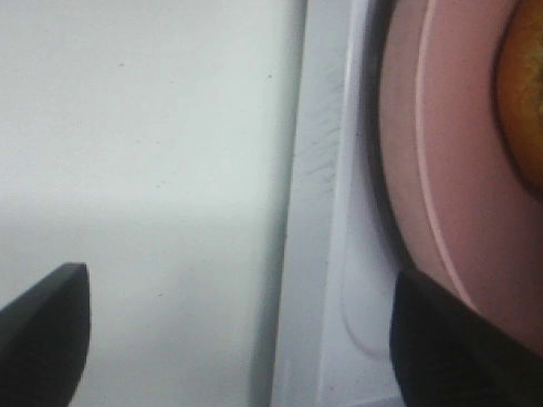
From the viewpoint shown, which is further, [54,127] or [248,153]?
[248,153]

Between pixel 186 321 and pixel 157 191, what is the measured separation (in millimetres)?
55

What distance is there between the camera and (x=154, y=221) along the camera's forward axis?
0.223m

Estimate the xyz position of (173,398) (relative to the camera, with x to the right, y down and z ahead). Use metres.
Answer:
(-0.040, 0.079, 0.233)

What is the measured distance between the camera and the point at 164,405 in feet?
0.758

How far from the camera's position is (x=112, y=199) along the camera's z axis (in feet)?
0.702

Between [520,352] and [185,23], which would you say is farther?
[185,23]

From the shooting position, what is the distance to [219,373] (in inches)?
9.63

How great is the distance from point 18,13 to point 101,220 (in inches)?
3.18

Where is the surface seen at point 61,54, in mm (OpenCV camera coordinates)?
(-78, -55, 200)

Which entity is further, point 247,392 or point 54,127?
point 247,392

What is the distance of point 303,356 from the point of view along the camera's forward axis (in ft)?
0.619

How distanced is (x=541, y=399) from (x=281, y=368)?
0.129 meters

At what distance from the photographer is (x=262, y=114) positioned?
0.247 metres

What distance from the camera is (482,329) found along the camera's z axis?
9.8 centimetres

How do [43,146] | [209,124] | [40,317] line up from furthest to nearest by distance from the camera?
[209,124] → [43,146] → [40,317]

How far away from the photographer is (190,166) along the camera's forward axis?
230 mm

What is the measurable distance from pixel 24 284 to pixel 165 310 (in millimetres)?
55

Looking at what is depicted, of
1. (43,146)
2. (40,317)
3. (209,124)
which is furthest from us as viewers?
(209,124)

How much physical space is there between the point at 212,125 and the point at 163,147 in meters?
0.025

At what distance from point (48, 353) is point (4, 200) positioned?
11.9 centimetres

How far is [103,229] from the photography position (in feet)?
0.698

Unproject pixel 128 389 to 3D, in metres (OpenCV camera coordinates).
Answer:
(-0.056, 0.072, 0.221)
